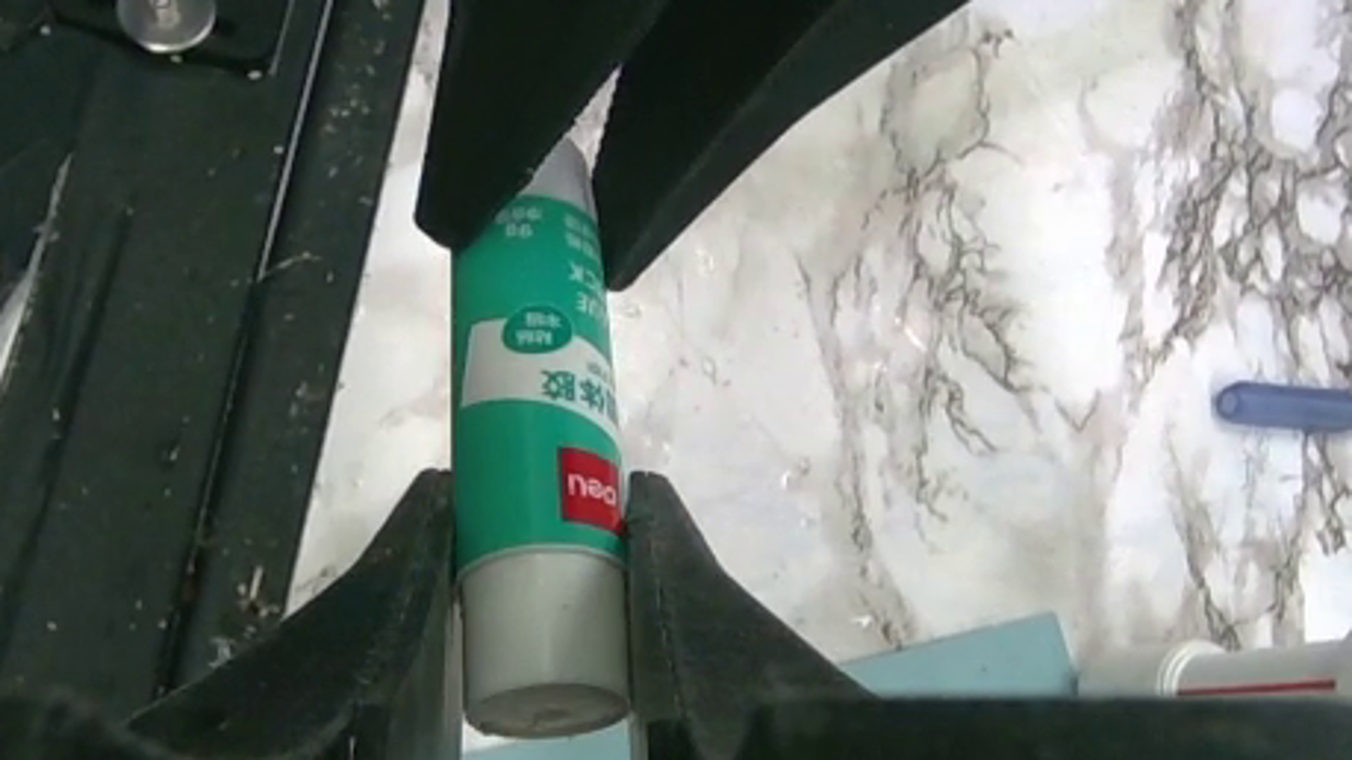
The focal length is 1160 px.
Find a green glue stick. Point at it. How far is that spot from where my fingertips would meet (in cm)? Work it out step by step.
Where the fingertips would meet: pixel (561, 501), depth ≈ 14.9 cm
Green glue stick: pixel (534, 387), depth ≈ 12.4 cm
Forward = object depth - fingertip depth = 12.4 - 14.9 = -2.5 cm
Right of the fingertips ≈ -0.2 cm
Down from the fingertips ≈ -1.5 cm
Straight-line distance = sqrt(forward^2 + right^2 + down^2) = sqrt((-2.5)^2 + (-0.2)^2 + (-1.5)^2) = 2.9 cm
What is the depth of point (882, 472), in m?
0.379
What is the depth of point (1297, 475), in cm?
41.6
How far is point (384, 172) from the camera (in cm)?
37.4
